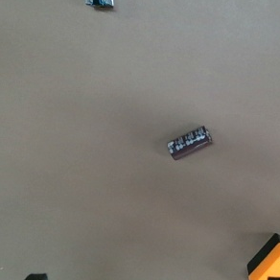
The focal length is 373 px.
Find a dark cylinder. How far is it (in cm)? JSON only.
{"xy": [190, 142], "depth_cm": 53.7}
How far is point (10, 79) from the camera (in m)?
0.552
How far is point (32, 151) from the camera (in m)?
0.580
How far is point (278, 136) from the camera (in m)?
0.552
